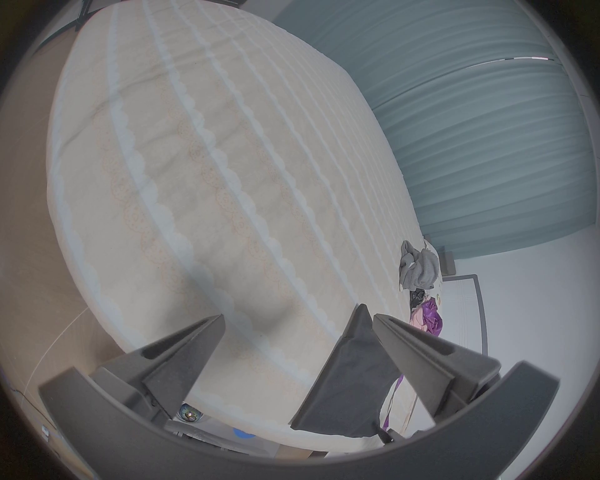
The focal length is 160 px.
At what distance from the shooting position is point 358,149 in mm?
421

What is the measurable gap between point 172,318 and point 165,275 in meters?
0.034

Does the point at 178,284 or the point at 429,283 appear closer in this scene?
the point at 178,284

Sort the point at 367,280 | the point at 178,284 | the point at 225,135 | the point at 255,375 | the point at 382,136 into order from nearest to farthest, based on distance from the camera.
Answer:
the point at 178,284 < the point at 255,375 < the point at 225,135 < the point at 367,280 < the point at 382,136

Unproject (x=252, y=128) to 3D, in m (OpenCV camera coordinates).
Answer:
(-0.061, -0.143, 0.180)

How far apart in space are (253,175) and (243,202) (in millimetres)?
37

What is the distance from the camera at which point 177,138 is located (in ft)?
0.383

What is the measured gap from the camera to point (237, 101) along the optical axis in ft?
0.558

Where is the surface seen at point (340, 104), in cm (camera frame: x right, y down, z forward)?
(13.6, -44.7, 43.0)

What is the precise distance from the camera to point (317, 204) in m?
0.239

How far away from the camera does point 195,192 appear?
127 millimetres

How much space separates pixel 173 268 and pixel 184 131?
0.437 feet

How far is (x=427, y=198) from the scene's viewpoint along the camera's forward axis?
1242mm

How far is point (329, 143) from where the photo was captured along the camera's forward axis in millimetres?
305

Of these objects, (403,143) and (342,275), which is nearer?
(342,275)

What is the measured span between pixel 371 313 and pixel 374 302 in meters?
0.027

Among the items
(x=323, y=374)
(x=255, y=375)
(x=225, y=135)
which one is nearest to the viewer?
(x=255, y=375)

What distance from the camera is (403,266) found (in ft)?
1.582

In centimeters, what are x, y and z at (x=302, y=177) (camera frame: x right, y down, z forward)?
(0.4, -9.1, 22.7)

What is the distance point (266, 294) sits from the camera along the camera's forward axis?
158 millimetres

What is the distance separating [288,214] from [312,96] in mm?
335

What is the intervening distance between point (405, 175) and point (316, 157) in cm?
144.1
